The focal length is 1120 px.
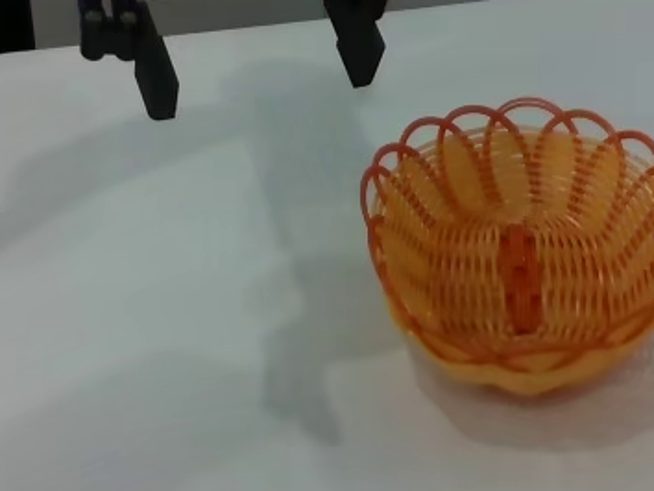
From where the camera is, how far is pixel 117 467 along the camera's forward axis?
16.99 inches

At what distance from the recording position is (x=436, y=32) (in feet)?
2.50

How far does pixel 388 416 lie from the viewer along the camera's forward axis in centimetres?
44.8

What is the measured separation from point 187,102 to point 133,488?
32.2cm

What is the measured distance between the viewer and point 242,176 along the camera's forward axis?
2.015ft

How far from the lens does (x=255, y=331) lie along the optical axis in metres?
0.50

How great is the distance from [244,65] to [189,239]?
0.669 feet

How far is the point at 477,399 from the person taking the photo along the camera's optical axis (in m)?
0.45

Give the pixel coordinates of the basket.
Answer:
[531,248]

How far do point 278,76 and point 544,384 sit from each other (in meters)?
0.35

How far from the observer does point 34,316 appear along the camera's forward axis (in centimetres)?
51.6

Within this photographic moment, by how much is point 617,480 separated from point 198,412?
6.63 inches

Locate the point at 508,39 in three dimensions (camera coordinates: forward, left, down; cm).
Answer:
(75.0, -12.1, -13.7)

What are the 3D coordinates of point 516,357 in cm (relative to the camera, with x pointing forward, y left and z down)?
(40.9, -7.0, 4.1)

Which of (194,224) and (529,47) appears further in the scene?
(529,47)

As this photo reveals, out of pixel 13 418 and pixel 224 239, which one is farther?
pixel 224 239

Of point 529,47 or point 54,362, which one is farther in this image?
point 529,47

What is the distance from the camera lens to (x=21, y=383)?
477 mm
